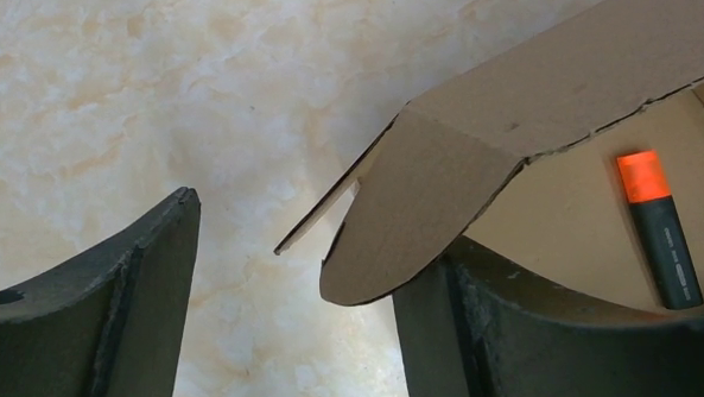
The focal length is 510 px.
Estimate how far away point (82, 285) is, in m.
0.080
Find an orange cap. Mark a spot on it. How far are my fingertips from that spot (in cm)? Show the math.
Where the fingertips would meet: pixel (289, 203), depth ≈ 14.9 cm
Orange cap: pixel (642, 175), depth ≈ 34.5 cm
Forward = object depth - fingertip depth = 34.5 - 14.9 = 19.6 cm
Right of the fingertips ≈ 24.0 cm
Down from the fingertips ≈ 0.7 cm
Total distance = sqrt(forward^2 + right^2 + down^2) = sqrt(19.6^2 + 24.0^2 + 0.7^2) = 31.0 cm
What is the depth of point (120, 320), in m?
0.083
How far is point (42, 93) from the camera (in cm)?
40.6
